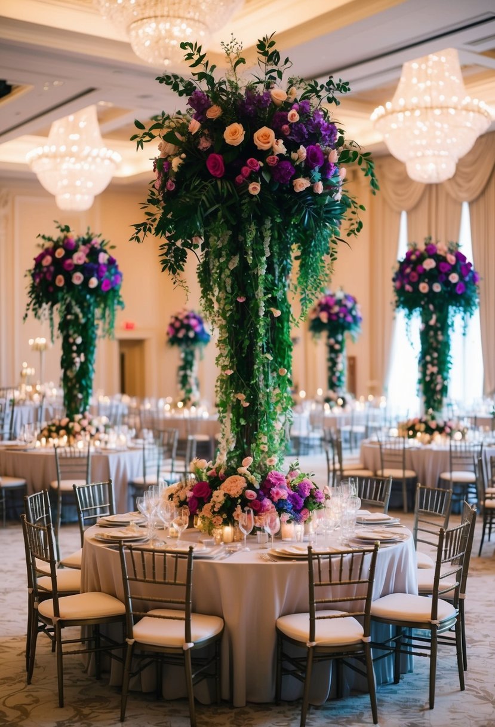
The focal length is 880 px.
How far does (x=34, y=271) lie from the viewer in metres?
9.84

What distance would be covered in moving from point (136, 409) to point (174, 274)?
30.1 feet

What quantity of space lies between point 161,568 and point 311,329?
10.4 m

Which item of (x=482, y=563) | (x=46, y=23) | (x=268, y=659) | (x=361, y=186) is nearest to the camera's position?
(x=268, y=659)

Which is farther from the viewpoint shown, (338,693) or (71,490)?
(71,490)

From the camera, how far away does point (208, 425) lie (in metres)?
13.9

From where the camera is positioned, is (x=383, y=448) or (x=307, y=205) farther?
(x=383, y=448)

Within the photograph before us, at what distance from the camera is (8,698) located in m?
4.64

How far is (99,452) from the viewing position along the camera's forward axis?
9.55 meters

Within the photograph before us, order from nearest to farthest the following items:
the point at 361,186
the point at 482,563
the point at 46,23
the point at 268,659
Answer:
the point at 268,659
the point at 482,563
the point at 46,23
the point at 361,186

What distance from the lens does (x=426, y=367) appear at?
35.2 feet

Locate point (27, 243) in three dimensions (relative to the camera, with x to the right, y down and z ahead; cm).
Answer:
(-462, -253, 1848)

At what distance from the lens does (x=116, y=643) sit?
15.6 ft

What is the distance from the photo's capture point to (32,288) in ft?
32.2

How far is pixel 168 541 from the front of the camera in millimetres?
4965

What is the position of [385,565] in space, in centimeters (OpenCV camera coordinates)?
(75, 109, 477)

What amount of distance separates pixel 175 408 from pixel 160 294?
639 cm

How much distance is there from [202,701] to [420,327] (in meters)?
6.98

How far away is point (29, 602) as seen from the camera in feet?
16.6

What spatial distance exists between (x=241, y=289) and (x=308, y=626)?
6.38ft

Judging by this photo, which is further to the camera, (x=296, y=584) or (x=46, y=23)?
(x=46, y=23)

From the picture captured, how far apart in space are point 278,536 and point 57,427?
17.7ft

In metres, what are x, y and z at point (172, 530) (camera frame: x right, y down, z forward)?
(-0.44, 0.97, 5.11)
